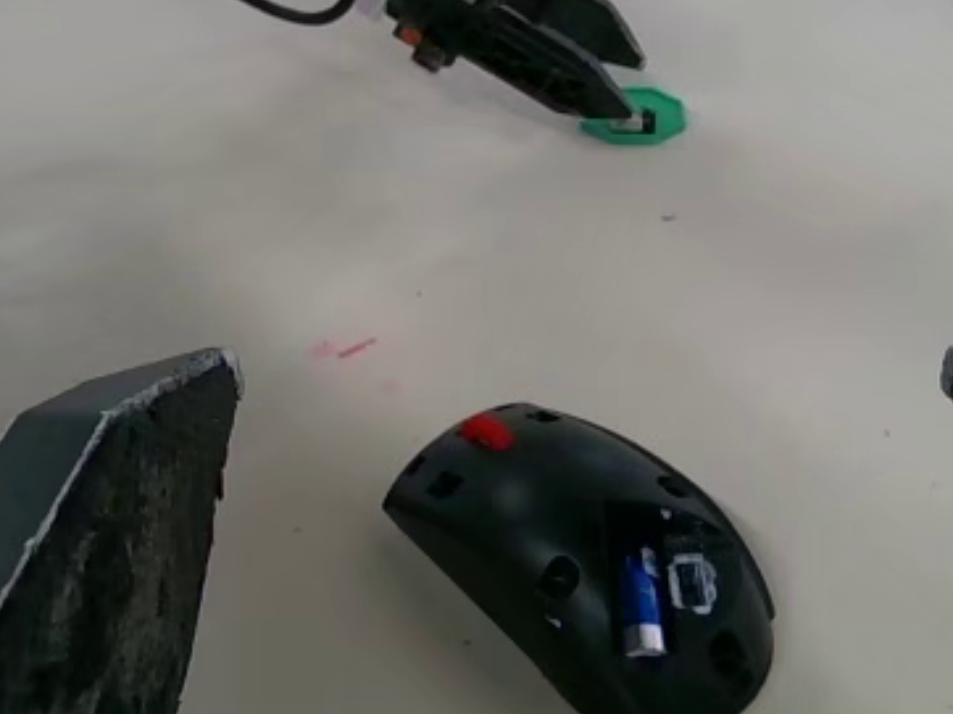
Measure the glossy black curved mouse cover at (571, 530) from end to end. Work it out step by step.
True size ≈ 9.8 cm
Edge pixels: (467, 422), (744, 708)
Size in the image = √((744 − 467)² + (708 − 422)²) = 398 px
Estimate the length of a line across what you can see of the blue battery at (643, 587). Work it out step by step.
True size ≈ 2.4 cm
Edge pixels: (643, 549), (643, 657)
Size in the image = 657 − 549 = 108 px
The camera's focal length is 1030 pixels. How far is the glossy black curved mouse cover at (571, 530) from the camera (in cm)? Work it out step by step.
Distance = focal length × true size ÷ size in the image = 1030 × 9.8 ÷ 398 = 25.4 cm
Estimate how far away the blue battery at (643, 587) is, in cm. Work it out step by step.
Distance = focal length × true size ÷ size in the image = 1030 × 2.4 ÷ 108 = 22.9 cm
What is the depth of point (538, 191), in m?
0.41
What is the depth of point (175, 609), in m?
0.08
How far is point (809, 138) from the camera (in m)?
0.44
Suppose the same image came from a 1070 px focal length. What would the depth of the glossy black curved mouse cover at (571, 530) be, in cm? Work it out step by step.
Distance = focal length × true size ÷ size in the image = 1070 × 9.8 ÷ 398 = 26.3 cm
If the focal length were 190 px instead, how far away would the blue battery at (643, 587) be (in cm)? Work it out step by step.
Distance = focal length × true size ÷ size in the image = 190 × 2.4 ÷ 108 = 4.2 cm
